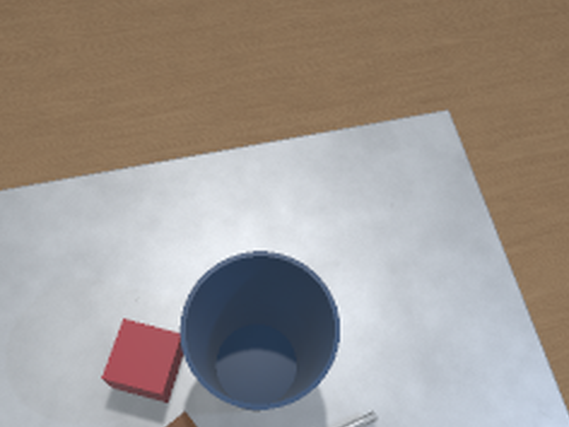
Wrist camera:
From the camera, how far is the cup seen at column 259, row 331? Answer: about 49.1 cm
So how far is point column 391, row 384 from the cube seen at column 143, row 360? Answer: about 17.9 cm
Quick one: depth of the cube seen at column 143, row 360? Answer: about 44.1 cm
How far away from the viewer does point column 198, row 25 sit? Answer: about 171.9 cm
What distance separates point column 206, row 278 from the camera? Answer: about 39.1 cm
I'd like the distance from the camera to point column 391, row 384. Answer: about 48.5 cm
